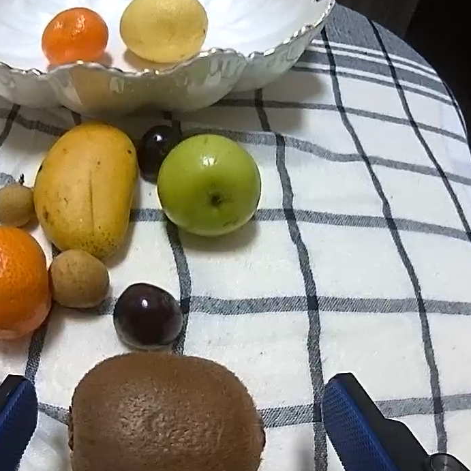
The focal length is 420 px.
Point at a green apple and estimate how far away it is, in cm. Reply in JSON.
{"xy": [208, 183], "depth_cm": 17.9}
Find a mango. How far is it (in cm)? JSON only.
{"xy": [86, 189], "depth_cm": 18.2}
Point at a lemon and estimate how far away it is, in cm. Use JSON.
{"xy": [163, 25], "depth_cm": 23.8}
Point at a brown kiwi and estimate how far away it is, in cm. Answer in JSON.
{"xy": [165, 443], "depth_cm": 10.9}
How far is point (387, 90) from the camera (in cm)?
30.0
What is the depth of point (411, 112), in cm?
28.6
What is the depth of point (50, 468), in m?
0.142
